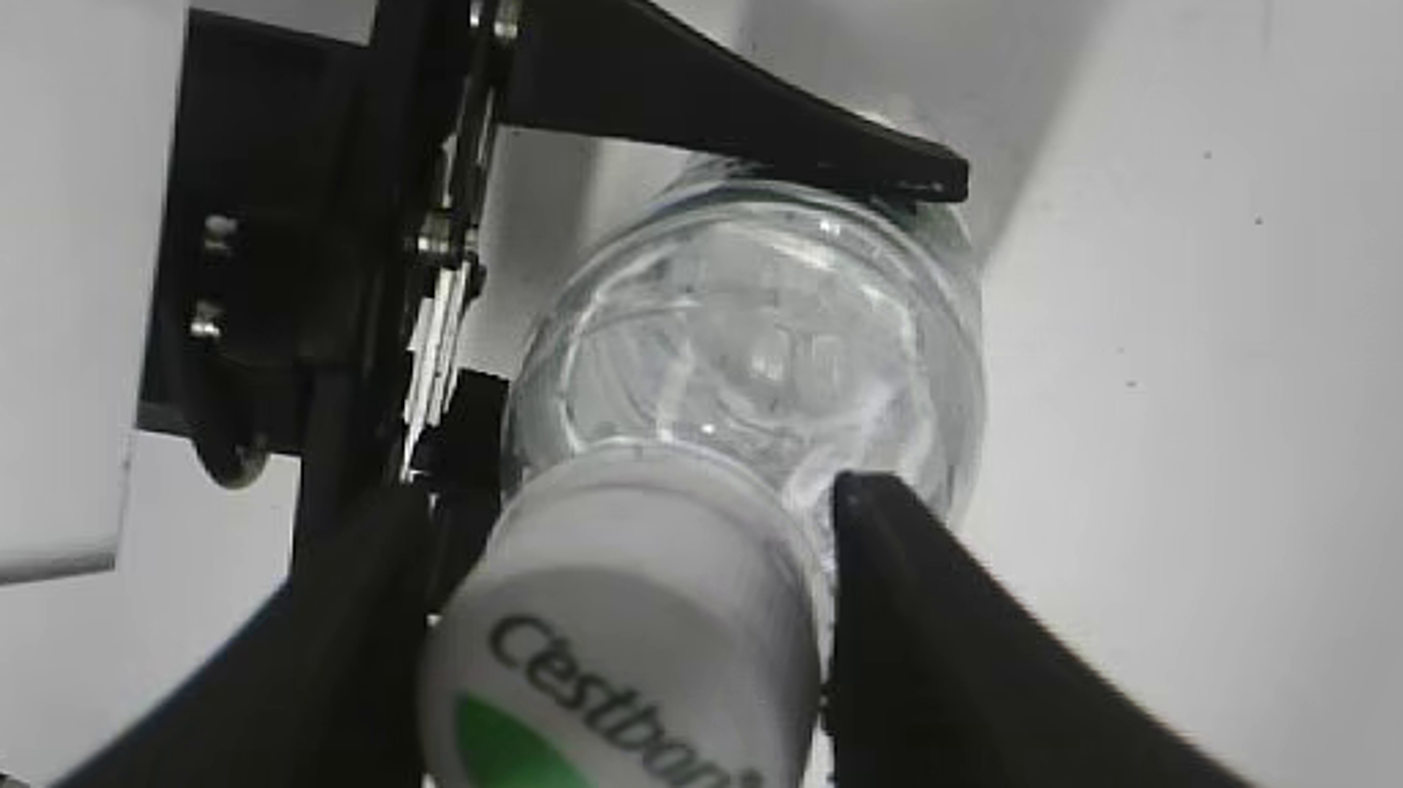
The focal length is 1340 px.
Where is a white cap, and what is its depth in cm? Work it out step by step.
Position in the image: (622, 668)
Endpoints: (437, 631), (813, 715)
Size in the image = sqrt((813 - 437)^2 + (715 - 631)^2) = 385 px
Real size ≈ 3.0 cm
Distance from the camera = focal length * real size / size in the image = 1340 * 3.0 / 385 = 10.4 cm
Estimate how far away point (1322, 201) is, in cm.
24.5
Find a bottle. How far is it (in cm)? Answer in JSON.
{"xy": [767, 340], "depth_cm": 15.6}
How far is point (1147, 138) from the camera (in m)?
0.249
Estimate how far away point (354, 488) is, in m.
0.212
